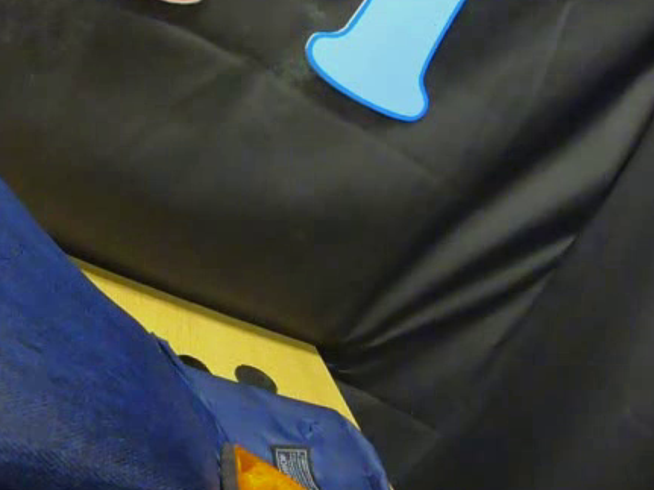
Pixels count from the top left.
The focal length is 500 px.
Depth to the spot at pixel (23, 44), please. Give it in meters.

0.36 m

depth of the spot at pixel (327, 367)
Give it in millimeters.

633 mm

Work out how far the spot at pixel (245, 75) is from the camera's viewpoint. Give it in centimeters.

46 cm

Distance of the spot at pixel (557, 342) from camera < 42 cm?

no

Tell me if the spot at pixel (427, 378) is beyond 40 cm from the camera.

yes

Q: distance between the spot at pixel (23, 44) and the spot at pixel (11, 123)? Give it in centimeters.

9 cm

